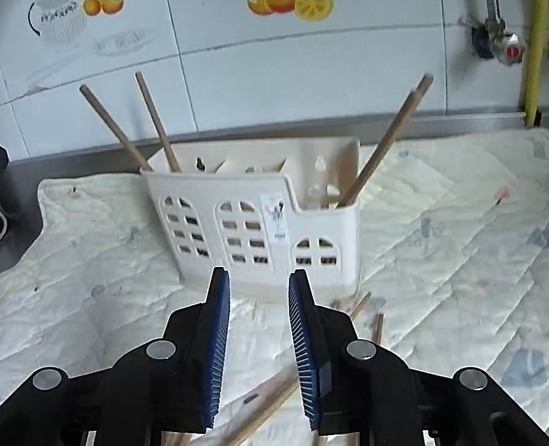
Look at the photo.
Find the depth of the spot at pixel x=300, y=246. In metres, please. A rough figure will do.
0.32
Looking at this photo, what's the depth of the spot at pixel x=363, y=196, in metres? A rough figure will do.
0.47
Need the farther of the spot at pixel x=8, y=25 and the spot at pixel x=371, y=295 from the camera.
spot at pixel x=8, y=25
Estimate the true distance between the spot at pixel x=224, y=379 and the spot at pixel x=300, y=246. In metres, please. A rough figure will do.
0.13
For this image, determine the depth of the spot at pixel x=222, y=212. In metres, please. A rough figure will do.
0.32
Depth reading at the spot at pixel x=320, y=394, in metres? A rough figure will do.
0.07
